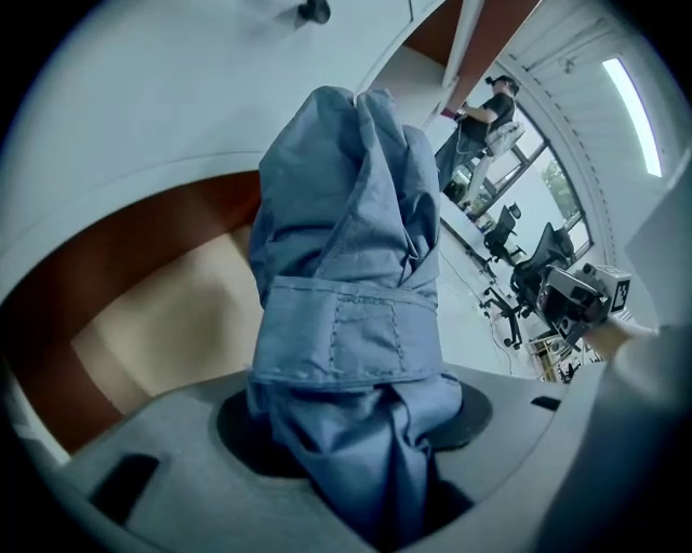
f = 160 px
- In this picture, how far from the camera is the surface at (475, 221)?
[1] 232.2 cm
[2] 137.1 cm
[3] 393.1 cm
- 1
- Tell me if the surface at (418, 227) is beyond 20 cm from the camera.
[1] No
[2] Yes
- 1
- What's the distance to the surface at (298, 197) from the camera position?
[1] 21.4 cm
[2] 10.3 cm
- 2
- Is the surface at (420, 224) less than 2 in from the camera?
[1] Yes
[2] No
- 2
